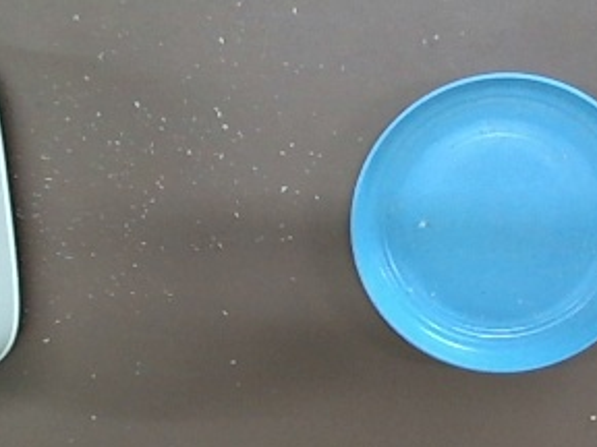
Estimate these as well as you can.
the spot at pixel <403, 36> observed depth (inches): 20
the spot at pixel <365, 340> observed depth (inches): 22
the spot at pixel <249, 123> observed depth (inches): 21
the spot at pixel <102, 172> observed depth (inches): 22
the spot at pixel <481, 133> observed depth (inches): 20
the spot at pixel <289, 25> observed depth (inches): 21
